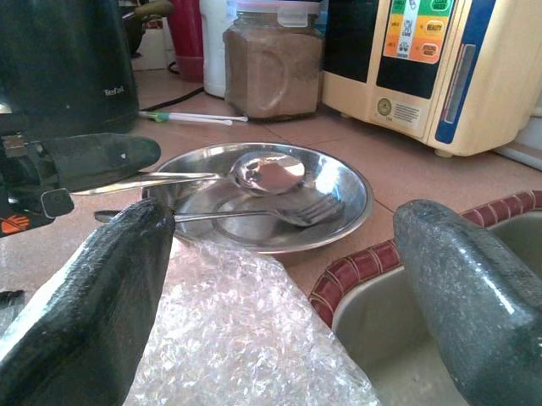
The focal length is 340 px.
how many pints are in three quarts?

three quarts is six pints.

For this image, determine the depth of point 456,18. Use cm.

About 29.3 cm

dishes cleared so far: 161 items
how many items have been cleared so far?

161 items

How far back from the lens is the spoon at 253,172? Use cm.

About 28.4 cm

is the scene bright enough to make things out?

yes, it's well lit

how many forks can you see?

there's one fork.

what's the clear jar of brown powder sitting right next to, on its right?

a cream and black appliance

